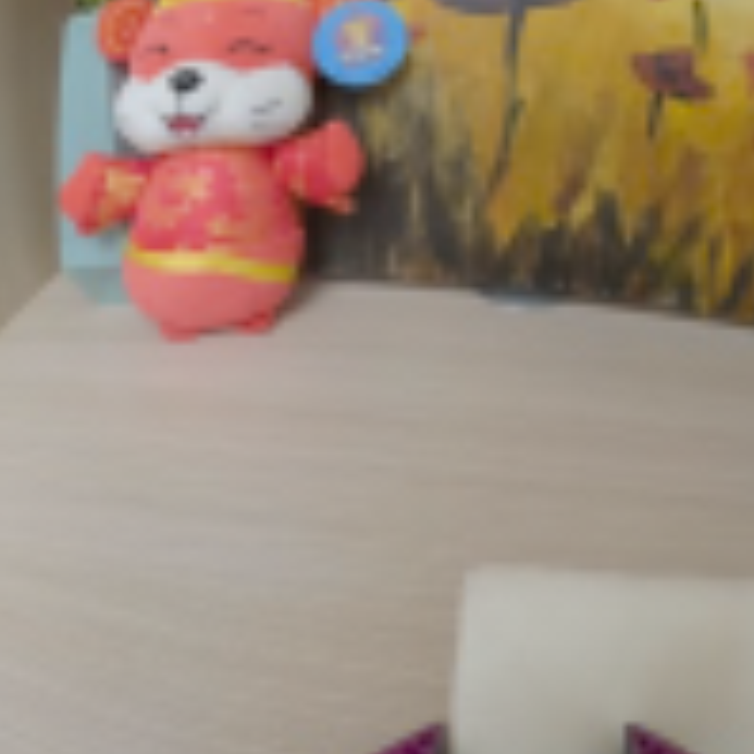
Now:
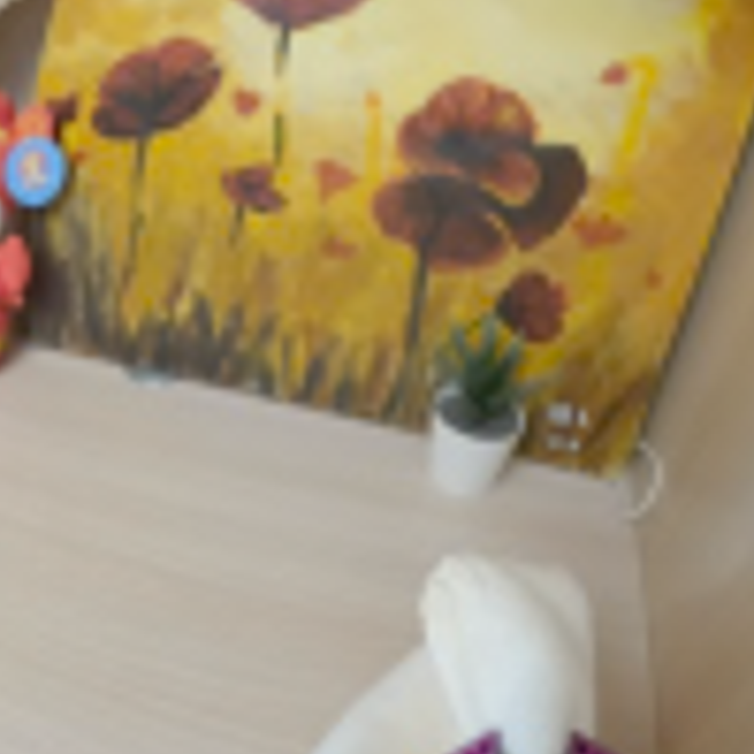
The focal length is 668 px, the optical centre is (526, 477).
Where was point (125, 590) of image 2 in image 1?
[673, 533]
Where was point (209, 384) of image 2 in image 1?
[605, 303]
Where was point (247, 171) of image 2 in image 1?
[664, 55]
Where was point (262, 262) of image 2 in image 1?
[687, 156]
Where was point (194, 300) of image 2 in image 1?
[597, 201]
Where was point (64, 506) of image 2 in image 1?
[515, 448]
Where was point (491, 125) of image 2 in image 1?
out of view
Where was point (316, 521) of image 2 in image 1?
out of view
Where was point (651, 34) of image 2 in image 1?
out of view
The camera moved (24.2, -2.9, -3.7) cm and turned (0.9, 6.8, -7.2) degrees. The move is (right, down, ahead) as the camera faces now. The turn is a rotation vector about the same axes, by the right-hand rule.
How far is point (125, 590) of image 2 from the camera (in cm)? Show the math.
Match in image 1: (673, 533)
Lens distortion: too large to triangulate
Depth by eye ≈ 31.1 cm
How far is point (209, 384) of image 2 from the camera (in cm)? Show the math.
Match in image 1: (605, 303)
Lens distortion: too large to triangulate
Depth by eye ≈ 43.9 cm
